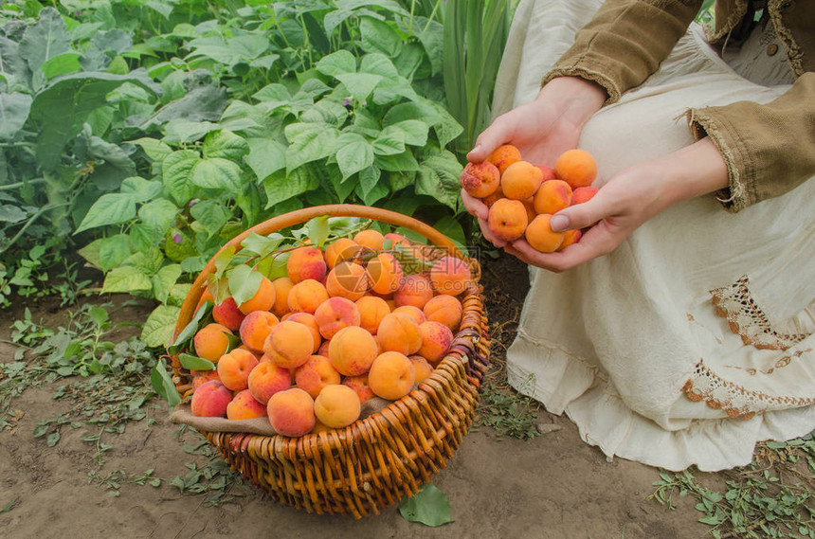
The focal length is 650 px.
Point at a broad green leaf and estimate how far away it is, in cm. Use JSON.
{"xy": [72, 108], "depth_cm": 98.0}
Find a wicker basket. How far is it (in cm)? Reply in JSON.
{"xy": [377, 438], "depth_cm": 60.3}
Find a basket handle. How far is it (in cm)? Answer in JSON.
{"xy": [301, 218], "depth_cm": 71.2}
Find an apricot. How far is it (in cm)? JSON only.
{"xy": [292, 412], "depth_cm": 58.9}
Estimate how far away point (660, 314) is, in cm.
74.9
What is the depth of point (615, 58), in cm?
80.6
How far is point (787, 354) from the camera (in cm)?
84.8
